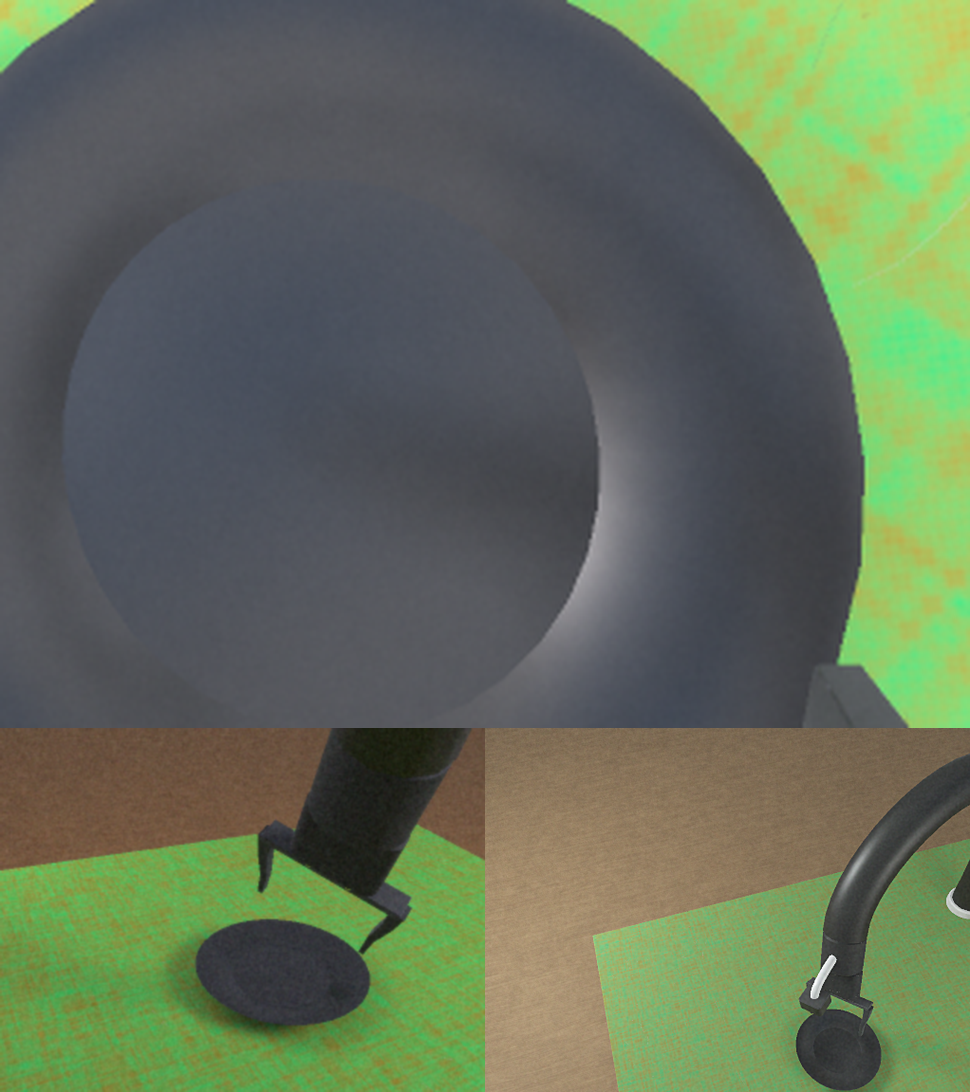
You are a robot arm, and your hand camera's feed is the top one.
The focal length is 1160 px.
1. How far do you reckon pixel [940, 85] is from the plate seen at [354, 462]? A rough figure will do. Spell it out.
Eleven centimetres.
2. Let me check the distance from pixel [587, 416] to pixel [407, 2]. A rough figure will do. Spell it out.
Seven centimetres.
3. How distant is pixel [705, 212] from pixel [547, 572]? A rough figure will do. Spell it out.
Six centimetres.
4. Depth reading at the plate seen at [354, 462]? A rough figure will do. Spell it out.
Nineteen centimetres.
